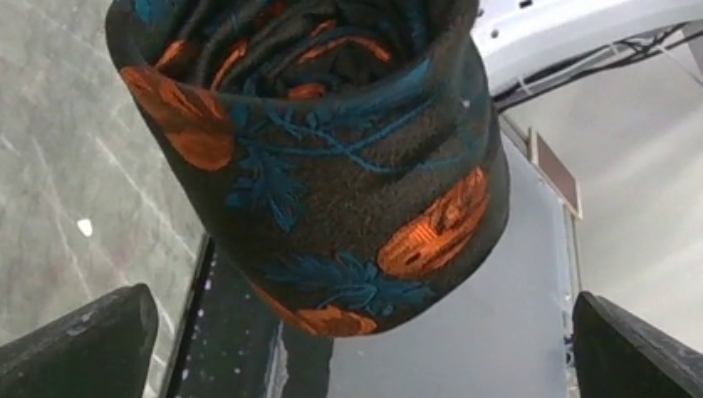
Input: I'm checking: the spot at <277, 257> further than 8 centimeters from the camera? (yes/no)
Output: yes
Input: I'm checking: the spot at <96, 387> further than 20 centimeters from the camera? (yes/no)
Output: no
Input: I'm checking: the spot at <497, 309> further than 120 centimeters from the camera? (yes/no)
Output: no
